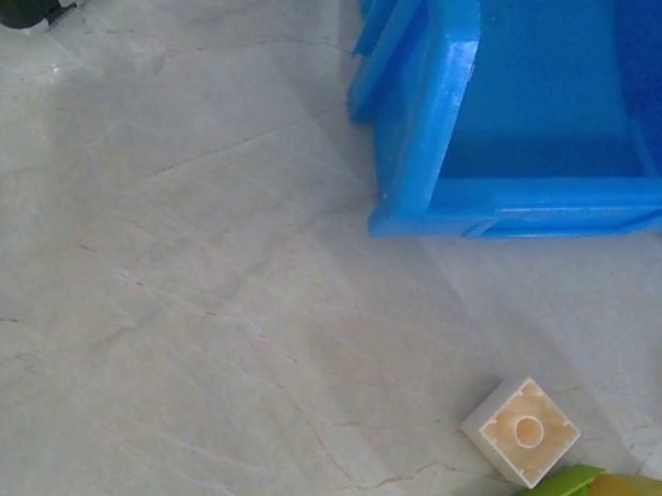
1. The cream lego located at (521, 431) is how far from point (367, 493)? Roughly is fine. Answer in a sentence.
The 3D distance between point (367, 493) and the cream lego located at (521, 431) comes to 7cm.
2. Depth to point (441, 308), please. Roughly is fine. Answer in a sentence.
Seen from the camera, point (441, 308) lies at a depth of 27cm.
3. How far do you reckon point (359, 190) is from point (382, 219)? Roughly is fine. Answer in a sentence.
The direct distance between point (359, 190) and point (382, 219) works out to 5cm.
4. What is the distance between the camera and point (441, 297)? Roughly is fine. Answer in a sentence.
The camera's distance to point (441, 297) comes out to 27cm.
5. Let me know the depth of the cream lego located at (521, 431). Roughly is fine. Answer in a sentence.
Along the camera's viewing axis, the cream lego located at (521, 431) is 24cm out.
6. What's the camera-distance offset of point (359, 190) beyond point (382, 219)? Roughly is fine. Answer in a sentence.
Point (359, 190) is more remote from the camera than point (382, 219) by 5cm.
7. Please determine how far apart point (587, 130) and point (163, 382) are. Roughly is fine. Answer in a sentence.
The straight-line distance between point (587, 130) and point (163, 382) is 23cm.
